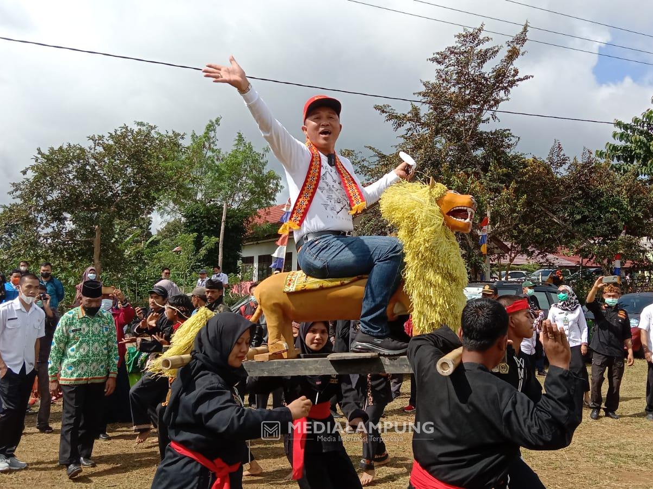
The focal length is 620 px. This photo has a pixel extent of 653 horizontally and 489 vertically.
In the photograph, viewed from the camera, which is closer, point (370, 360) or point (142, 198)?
point (370, 360)

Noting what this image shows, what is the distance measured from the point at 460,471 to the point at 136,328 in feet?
17.8

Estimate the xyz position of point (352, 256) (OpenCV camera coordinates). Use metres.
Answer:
(0.15, 0.07, 3.64)

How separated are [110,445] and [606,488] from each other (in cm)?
580

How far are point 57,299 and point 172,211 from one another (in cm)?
1980

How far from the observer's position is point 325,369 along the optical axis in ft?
11.6

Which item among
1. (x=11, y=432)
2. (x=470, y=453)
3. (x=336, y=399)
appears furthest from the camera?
(x=11, y=432)

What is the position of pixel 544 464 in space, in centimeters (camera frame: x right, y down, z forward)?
(243, 244, 677)

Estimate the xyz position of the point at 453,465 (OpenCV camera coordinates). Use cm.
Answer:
(59, 102, 283)

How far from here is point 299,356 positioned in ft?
13.7

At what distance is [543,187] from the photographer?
17.8 metres

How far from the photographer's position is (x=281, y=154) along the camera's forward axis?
3844 millimetres

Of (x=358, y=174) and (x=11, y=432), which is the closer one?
(x=11, y=432)

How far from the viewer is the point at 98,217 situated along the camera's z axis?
15.7 m

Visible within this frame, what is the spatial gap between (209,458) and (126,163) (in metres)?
13.8

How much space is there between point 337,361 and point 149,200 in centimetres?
1406

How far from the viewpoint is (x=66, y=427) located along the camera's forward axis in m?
6.51

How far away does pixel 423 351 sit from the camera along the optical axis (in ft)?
10.2

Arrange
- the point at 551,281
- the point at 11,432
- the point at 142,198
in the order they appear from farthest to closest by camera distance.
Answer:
the point at 142,198, the point at 551,281, the point at 11,432

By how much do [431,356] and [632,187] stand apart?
57.4 ft

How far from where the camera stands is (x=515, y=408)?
8.73 ft

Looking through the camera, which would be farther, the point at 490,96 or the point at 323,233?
the point at 490,96

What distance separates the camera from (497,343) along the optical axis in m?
2.91
